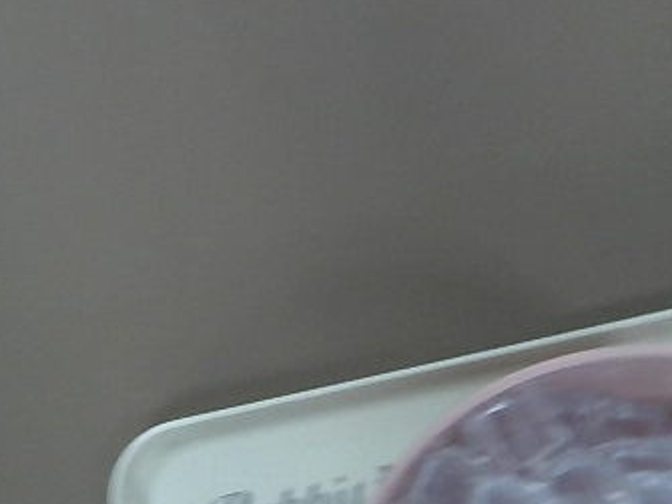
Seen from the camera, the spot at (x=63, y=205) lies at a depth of 38.0 cm.
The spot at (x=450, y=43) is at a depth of 38.0 cm.
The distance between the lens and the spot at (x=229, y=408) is 36.7 cm.
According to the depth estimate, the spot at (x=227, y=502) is 36.5 cm from the camera.
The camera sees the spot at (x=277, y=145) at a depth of 37.9 cm.
